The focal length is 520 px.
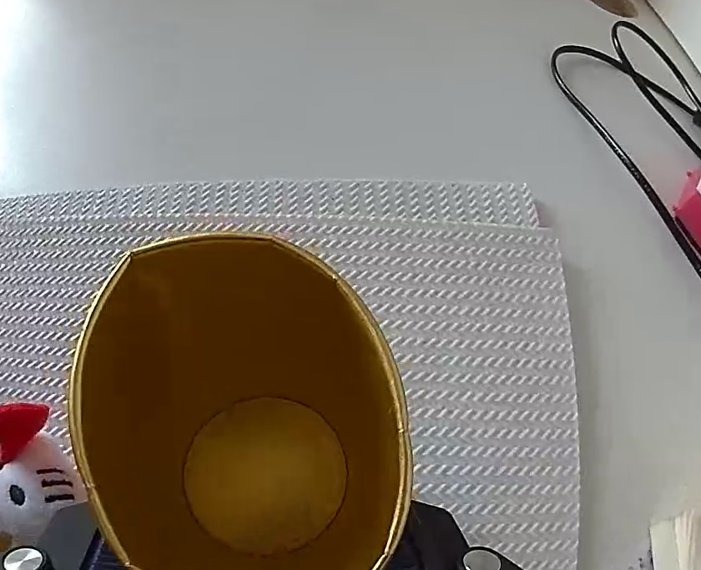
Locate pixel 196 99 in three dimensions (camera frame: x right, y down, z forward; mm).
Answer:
(-74, -95, 244)

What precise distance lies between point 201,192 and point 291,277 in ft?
0.436

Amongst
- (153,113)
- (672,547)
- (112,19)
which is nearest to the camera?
(672,547)

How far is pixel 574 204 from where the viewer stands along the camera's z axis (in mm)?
216

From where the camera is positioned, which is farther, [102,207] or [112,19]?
[112,19]

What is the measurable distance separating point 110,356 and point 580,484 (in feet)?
0.497

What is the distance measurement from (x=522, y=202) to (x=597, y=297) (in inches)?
1.99

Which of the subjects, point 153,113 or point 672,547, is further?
point 153,113

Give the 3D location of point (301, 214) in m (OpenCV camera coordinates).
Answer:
(-0.019, -0.028, 0.208)

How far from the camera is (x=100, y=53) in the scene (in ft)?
0.892

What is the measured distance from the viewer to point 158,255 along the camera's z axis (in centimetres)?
9.2

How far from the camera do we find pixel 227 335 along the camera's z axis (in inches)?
4.18

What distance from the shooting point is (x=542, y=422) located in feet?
0.545

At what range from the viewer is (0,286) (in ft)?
0.618

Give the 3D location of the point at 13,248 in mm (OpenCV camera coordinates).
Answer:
(-148, -19, 198)

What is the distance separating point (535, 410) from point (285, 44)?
22.2cm

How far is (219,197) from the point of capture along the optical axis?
0.695 feet

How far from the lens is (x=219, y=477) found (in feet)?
0.375

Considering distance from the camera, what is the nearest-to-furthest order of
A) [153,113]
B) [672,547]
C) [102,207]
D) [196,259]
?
[196,259] → [672,547] → [102,207] → [153,113]

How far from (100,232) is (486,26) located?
24.5 centimetres

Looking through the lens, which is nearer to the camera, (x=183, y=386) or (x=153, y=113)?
(x=183, y=386)

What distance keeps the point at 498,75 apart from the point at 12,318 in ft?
0.861

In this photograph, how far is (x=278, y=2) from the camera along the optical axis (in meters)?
0.292
